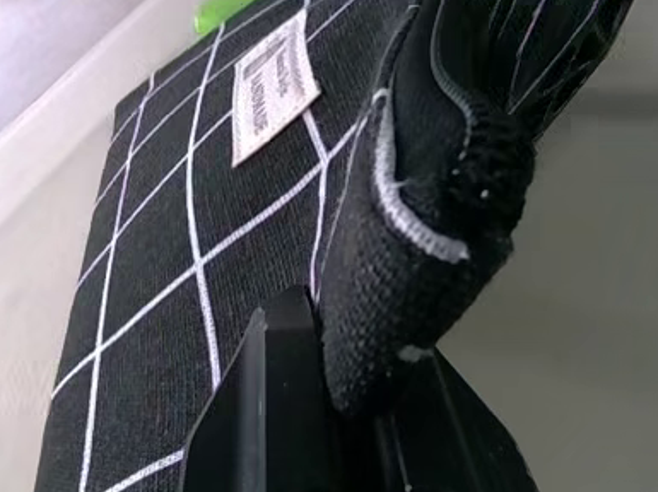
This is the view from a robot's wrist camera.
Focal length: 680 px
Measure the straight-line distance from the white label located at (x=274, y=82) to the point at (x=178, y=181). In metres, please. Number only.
0.033
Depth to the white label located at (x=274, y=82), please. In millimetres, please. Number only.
155
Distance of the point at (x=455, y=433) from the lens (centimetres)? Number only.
6.6
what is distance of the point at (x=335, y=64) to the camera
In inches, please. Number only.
5.8
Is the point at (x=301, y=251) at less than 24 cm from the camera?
Yep
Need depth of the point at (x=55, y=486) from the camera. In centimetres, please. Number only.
12.0
